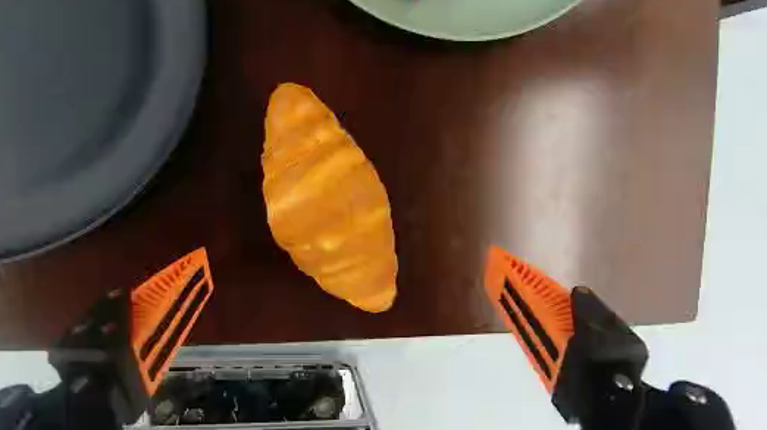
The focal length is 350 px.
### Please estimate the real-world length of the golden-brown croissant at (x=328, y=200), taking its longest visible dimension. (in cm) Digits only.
11.9

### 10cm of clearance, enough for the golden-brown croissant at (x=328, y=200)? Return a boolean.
true

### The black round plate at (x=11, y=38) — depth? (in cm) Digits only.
18.7

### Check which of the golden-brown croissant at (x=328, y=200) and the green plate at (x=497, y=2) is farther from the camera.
green plate

